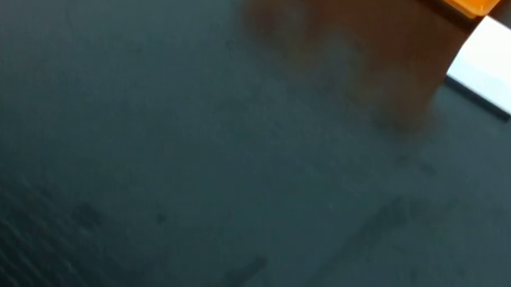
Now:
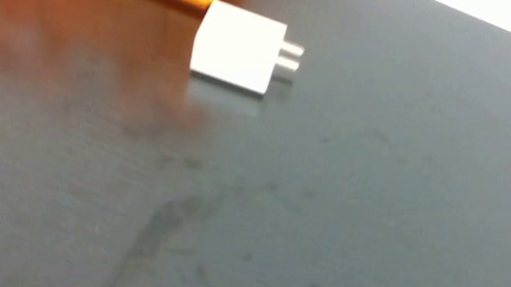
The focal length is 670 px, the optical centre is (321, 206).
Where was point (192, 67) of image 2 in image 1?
[448, 74]
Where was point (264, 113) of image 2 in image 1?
[505, 136]
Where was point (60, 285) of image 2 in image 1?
[289, 247]
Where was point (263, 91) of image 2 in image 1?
out of view
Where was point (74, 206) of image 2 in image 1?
[316, 179]
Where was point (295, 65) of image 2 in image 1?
out of view
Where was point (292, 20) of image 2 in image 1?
out of view
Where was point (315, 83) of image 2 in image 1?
out of view
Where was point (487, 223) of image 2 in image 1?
out of view
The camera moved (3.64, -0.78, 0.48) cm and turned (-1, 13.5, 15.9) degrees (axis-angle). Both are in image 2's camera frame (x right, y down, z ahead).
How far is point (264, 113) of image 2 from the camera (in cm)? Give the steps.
In image 1: (505, 136)
Lens distortion: small
With the camera's turn undone = (505, 136) rotated by (1, -13.5, -15.9) degrees = (318, 102)
Parallax in x = 318 - 264 = 54 px
Pixels from centre = 318 - 321 = -3 px
Depth = (focal length * move right - pixels from centre * move ahead) / parallax = (670 * 3.64 - (-3) * 0.48) / 54 = (2438.8 - (-1.44)) / 54 = 2440.24 / 54 = 45.2 cm
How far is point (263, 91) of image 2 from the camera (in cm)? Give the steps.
In image 1: out of view, so can't triangulate
Estimated depth ~ 46.2 cm
